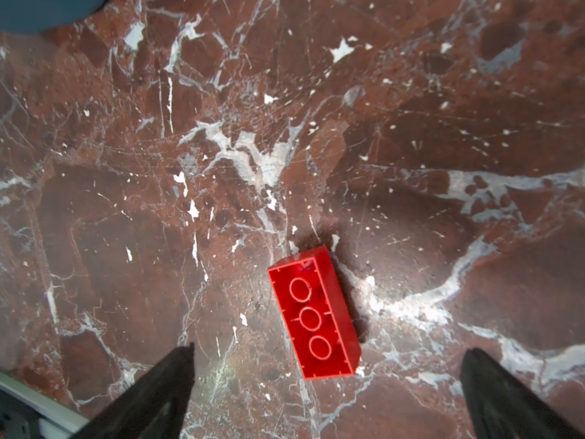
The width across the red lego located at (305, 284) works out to 3.6 cm.
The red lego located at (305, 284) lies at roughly 15.7 cm from the camera.
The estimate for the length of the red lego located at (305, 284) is 6.6 cm.
